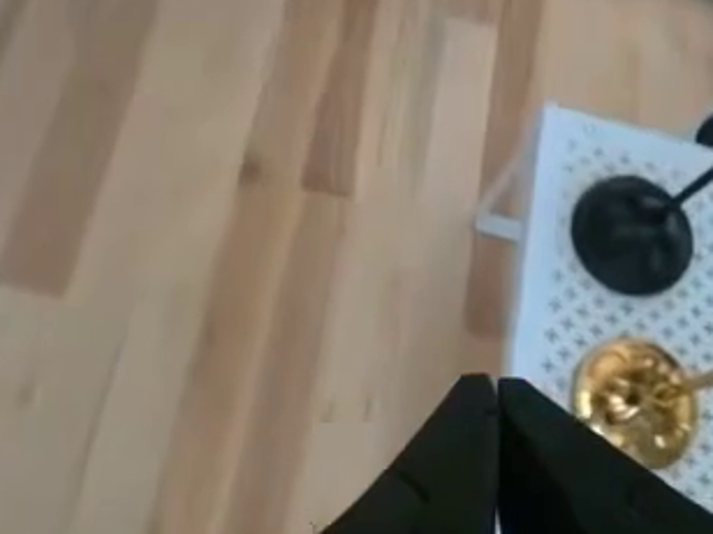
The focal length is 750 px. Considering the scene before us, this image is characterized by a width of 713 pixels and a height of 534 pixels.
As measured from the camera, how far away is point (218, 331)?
0.51 meters

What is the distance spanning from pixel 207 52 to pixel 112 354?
237 millimetres

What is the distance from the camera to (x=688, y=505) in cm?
6.4

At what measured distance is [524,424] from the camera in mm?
84

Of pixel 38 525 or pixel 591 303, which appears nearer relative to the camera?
pixel 591 303

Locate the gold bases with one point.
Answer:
(637, 391)

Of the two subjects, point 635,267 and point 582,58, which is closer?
point 635,267

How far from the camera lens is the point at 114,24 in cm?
57.4

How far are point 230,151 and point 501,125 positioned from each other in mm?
211

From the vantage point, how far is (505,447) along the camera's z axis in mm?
84

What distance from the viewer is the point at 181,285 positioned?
51.4 centimetres

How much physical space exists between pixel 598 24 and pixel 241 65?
1.014 feet

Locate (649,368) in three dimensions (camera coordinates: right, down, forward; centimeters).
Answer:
(14.6, 5.1, 36.1)

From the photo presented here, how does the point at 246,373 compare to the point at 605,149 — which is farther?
the point at 246,373

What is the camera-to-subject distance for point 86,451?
470mm

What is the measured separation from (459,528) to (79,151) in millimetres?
524

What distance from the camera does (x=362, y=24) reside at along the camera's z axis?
1.987ft

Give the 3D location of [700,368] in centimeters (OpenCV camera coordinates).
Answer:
(17.8, 5.3, 37.3)
